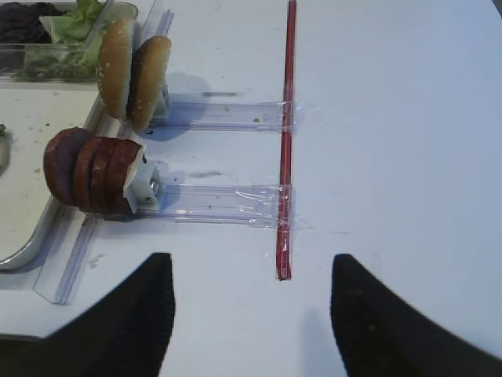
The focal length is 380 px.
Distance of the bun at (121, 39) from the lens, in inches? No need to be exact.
12
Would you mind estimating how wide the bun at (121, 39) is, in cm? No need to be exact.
3
